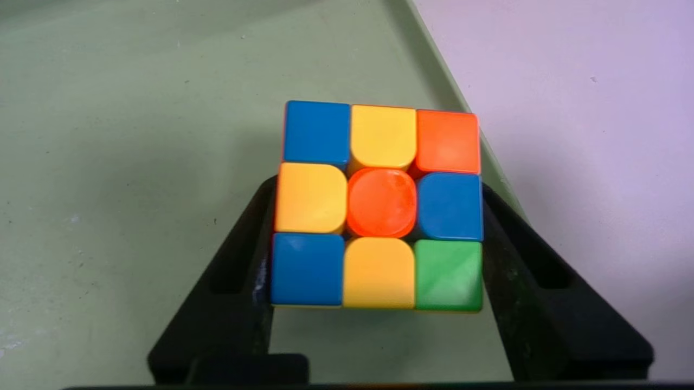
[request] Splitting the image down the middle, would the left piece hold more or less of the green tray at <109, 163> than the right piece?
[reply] more
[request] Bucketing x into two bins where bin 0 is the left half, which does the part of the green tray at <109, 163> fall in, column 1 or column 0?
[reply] column 0
